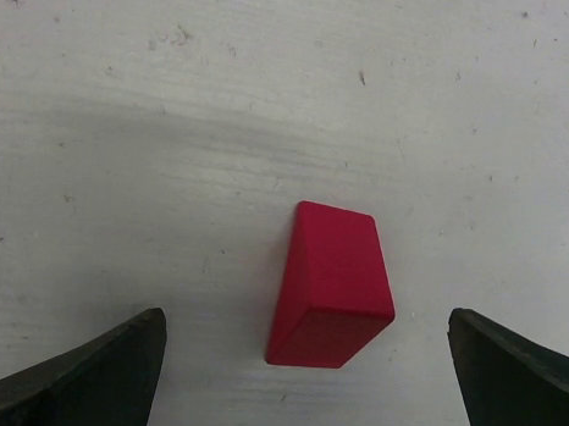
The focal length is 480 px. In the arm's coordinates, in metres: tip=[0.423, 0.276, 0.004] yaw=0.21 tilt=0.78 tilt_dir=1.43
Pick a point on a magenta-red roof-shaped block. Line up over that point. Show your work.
Magenta-red roof-shaped block: at (332, 283)
Where the gripper would land: (311, 309)
Gap right in the image ≈ 0.004 m
Gap up in the image ≈ 0.009 m
Image right, in the arm's axes = (cos(yaw), sin(yaw)) = (cos(0.21), sin(0.21)) = (0.978, 0.208)
Image up, in the arm's axes = (-sin(yaw), cos(yaw)) = (-0.208, 0.978)
Move = gap right × image right + gap up × image up = 0.004 × (0.978, 0.208) + 0.009 × (-0.208, 0.978) = (0.002, 0.010) m
New position = tip + move = (0.423, 0.276) + (0.002, 0.010) = (0.425, 0.286) m
Length of the move = √(0.002² + 0.010²) = 0.010 m
Lined up before moving (within 0.02 m)? 0.010 < 0.02, so yes
